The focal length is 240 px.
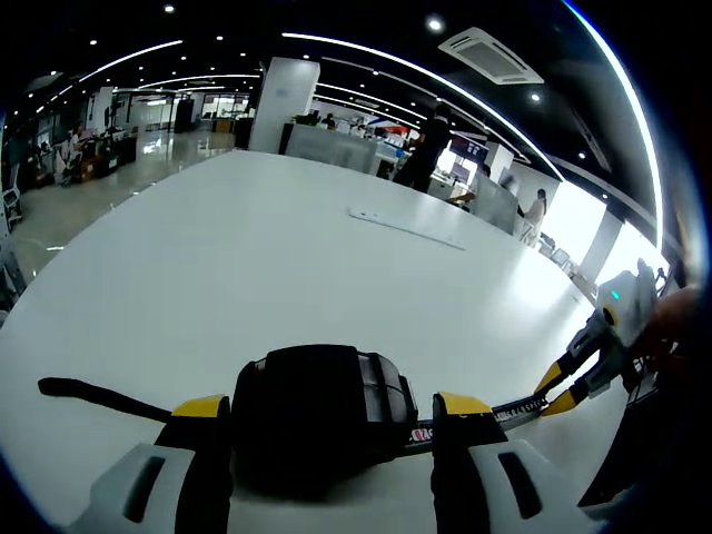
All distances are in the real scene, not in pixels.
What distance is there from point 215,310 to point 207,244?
115 mm

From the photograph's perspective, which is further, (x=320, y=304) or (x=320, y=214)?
(x=320, y=214)

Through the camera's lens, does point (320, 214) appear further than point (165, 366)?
Yes

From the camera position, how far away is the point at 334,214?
0.431 metres

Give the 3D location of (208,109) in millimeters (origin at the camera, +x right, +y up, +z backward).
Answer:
(-3252, 4192, -3870)

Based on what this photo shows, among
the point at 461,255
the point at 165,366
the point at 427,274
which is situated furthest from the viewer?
the point at 461,255

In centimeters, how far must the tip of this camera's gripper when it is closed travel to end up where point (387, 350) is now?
9.5

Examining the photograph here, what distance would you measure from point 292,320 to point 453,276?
289 millimetres

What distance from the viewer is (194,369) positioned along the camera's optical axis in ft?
0.444

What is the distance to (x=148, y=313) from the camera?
0.503 ft

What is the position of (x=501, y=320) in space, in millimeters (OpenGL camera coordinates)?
(246, -60, -301)

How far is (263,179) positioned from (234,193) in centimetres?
13.4

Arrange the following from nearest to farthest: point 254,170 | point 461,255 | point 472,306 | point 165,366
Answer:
point 165,366
point 472,306
point 461,255
point 254,170

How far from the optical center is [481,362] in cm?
21.9

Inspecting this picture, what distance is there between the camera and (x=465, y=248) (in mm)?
518

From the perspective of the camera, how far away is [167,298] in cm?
17.3

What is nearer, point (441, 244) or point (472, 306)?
point (472, 306)

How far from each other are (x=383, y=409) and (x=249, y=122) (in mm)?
5638

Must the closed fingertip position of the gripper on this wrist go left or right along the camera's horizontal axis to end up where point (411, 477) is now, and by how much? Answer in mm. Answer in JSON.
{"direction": "right", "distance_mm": 43}

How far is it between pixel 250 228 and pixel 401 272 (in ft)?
0.725

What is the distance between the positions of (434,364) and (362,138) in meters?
1.197

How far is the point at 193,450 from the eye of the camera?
5.3cm

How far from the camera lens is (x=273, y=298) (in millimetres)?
216

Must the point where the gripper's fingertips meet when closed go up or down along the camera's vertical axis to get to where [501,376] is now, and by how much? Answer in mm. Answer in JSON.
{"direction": "down", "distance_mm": 49}

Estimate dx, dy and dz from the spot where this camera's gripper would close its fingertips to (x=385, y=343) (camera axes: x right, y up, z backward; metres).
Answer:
(0.036, 0.002, -0.094)

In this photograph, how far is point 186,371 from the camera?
0.434ft

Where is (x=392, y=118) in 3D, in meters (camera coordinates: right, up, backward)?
(1.363, 4.492, -5.229)
